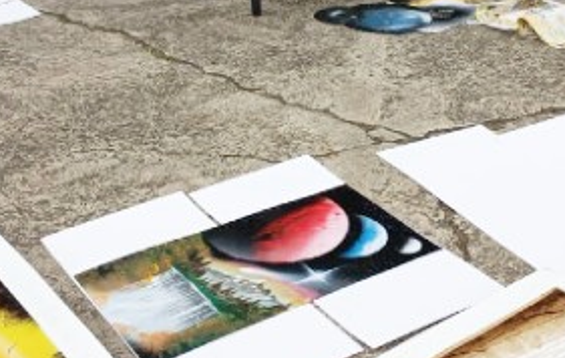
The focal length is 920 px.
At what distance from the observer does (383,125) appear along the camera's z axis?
2.50 meters

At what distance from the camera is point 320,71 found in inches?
111

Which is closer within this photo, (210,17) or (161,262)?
(161,262)

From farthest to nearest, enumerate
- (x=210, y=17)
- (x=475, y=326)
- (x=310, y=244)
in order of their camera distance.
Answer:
(x=210, y=17) → (x=310, y=244) → (x=475, y=326)

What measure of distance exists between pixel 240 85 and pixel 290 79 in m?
0.15

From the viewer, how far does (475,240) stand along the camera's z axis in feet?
6.63

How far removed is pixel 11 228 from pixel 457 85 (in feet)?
4.41

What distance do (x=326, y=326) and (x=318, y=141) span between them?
2.45 feet

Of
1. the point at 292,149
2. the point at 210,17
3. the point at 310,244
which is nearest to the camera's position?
the point at 310,244

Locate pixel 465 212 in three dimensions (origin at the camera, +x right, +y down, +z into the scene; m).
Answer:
(0.42, 0.07, 2.12)

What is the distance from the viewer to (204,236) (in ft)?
6.70

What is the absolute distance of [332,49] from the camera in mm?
2980

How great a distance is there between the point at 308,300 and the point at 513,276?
428 millimetres

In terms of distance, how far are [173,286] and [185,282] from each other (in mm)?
27

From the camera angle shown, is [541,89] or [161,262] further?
[541,89]

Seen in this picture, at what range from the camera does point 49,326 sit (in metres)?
1.73

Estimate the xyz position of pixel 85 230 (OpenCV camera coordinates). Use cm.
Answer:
(-43, 11, 206)

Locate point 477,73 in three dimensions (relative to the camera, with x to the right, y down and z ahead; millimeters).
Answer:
(596, -322, 2784)

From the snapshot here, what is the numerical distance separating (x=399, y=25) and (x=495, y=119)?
0.74 m

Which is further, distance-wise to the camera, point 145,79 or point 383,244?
point 145,79

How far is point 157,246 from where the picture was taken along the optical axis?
6.59ft

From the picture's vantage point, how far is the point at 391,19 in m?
3.20

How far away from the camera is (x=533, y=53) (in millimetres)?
2914
